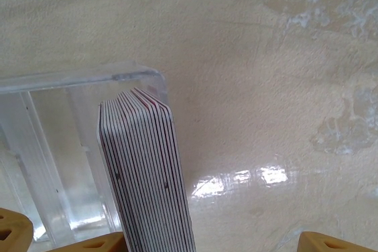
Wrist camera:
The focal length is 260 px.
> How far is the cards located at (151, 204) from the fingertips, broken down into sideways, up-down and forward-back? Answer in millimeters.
19 mm to the left / 24 mm up / 8 mm back
